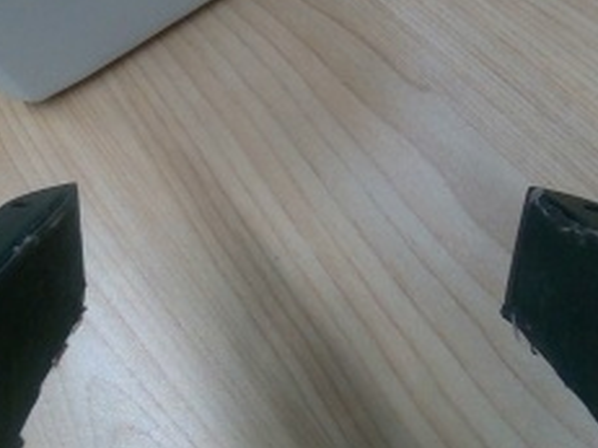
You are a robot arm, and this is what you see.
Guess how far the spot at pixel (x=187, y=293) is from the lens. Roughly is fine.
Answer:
0.16 metres.
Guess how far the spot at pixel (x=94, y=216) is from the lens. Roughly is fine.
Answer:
0.17 metres.
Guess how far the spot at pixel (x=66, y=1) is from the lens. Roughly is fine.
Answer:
0.15 metres.
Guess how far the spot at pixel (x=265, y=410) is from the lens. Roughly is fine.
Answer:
0.15 metres.
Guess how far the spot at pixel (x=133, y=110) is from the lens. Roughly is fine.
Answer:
0.18 metres.
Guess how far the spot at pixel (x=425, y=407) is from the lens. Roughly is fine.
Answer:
0.14 metres.
